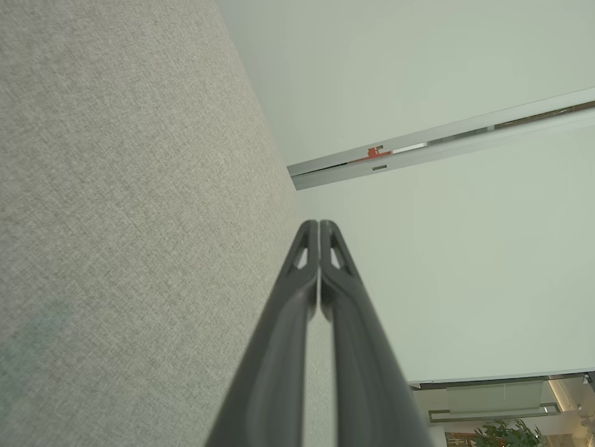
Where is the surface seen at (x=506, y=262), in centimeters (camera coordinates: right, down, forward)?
(60.1, 11.1, 83.4)

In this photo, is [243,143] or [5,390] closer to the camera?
[5,390]

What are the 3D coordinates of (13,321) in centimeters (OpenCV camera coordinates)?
(-11.5, 4.0, 12.2)

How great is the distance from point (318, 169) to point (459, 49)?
39.6cm

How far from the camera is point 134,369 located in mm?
166

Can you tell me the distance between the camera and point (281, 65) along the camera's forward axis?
646mm

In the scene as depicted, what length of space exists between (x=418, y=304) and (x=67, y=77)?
3.403 ft

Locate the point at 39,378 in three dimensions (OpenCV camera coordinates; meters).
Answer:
(-0.109, 0.066, 0.128)

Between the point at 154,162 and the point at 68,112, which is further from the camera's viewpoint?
the point at 154,162

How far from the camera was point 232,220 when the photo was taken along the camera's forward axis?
270 millimetres

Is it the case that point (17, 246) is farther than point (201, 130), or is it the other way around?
point (201, 130)

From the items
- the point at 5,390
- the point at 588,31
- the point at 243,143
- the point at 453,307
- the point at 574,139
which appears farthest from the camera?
the point at 453,307

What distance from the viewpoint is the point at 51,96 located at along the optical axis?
0.477 ft

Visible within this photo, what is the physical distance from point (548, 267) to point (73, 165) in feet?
3.530

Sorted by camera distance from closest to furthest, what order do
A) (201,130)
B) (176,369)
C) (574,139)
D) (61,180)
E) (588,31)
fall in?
(61,180) < (176,369) < (201,130) < (588,31) < (574,139)

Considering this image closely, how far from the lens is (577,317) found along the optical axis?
0.892 m

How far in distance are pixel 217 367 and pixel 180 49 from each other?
0.255 m

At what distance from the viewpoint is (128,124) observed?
0.610 feet

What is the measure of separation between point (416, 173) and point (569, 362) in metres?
0.915

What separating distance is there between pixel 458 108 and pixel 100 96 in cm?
67.0

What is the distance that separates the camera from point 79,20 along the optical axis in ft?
0.545

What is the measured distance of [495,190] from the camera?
28.29 inches

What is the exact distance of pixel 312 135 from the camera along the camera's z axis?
72.1cm
